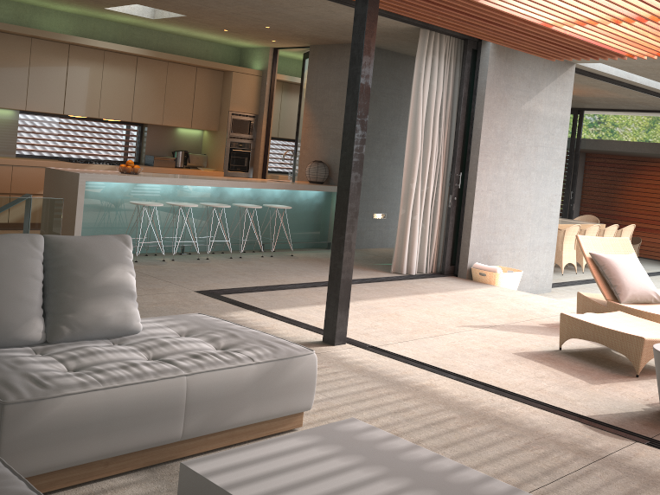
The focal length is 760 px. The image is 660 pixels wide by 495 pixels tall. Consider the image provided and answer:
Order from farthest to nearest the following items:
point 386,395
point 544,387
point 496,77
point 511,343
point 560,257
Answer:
point 560,257
point 496,77
point 511,343
point 544,387
point 386,395

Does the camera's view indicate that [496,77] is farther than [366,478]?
Yes

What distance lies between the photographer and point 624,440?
4244 mm

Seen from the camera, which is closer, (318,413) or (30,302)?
(30,302)

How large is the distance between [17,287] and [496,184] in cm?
734

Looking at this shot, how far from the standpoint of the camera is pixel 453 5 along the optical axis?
6.67m

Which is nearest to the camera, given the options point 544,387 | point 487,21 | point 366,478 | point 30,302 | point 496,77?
point 366,478

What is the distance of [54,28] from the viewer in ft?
33.2

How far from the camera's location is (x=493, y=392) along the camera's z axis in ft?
15.9

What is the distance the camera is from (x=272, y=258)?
9.48 metres

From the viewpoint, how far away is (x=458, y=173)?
945 centimetres

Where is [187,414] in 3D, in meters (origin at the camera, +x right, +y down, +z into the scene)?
(-0.60, 0.70, 3.28)

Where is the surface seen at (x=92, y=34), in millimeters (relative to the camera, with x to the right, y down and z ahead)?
(-3380, -3021, 10526)

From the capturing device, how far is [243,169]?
39.8 feet

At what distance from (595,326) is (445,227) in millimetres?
3863

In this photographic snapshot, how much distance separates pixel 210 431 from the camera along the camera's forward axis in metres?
3.40

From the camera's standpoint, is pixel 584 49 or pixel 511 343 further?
pixel 584 49

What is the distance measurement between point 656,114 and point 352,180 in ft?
47.9

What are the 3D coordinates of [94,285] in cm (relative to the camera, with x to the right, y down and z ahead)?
(-111, 18, 359)

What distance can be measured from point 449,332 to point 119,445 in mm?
3859

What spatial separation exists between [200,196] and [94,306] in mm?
5799

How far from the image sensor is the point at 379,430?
3.26 metres

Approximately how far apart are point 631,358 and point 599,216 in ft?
55.2
